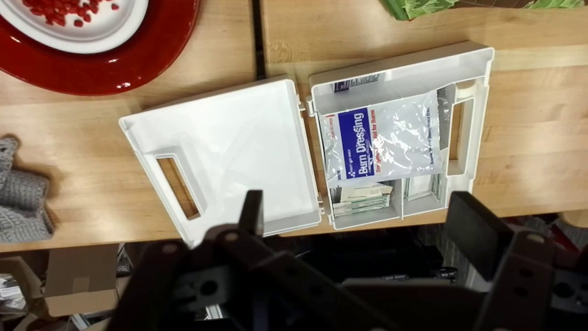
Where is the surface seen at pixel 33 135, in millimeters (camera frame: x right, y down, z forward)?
(-315, -36, 406)

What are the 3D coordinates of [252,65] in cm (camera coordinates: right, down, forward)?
(-4.9, -11.7, 39.2)

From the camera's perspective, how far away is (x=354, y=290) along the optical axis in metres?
0.089

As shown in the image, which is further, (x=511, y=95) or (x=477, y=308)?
(x=511, y=95)

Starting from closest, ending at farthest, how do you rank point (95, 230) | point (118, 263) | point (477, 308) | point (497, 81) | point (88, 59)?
point (477, 308), point (88, 59), point (497, 81), point (95, 230), point (118, 263)

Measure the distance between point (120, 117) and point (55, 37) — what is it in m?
0.097

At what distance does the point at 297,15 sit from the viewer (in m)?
0.365

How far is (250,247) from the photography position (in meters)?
0.108

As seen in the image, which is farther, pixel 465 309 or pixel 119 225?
pixel 119 225

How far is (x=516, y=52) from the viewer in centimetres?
41.5

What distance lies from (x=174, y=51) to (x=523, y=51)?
413mm

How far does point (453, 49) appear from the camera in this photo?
0.386 metres

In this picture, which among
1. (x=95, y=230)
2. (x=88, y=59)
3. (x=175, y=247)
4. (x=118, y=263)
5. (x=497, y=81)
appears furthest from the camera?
(x=118, y=263)

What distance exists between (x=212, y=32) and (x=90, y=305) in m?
1.711

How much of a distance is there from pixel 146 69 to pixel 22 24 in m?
0.115

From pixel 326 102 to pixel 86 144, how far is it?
304 millimetres

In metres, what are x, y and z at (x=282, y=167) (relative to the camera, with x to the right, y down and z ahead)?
(-0.016, 0.003, 0.466)

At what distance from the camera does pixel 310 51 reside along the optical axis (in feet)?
1.270

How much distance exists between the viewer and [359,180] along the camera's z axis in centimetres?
44.1

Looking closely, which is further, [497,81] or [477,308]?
[497,81]

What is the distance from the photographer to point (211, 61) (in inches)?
15.13

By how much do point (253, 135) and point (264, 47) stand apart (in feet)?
0.363

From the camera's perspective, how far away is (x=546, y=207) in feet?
1.858
